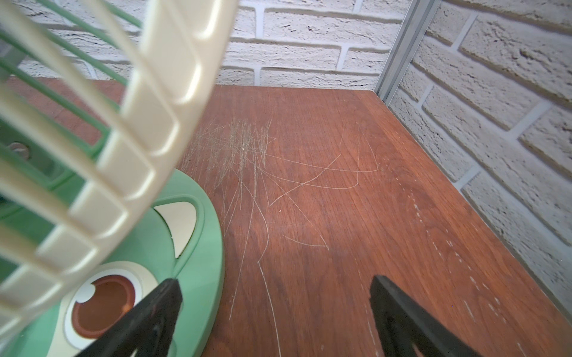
**Question:** what depth is the point at <305, 62> at
In cm, please.
**Answer:** 43.6 cm

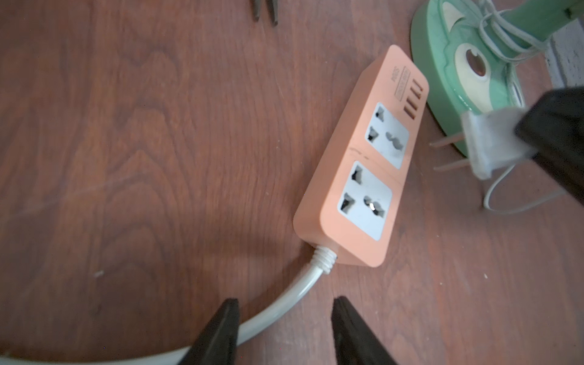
**Question:** what depth is the point at <61, 146> at
In cm, please.
**Answer:** 8.7 cm

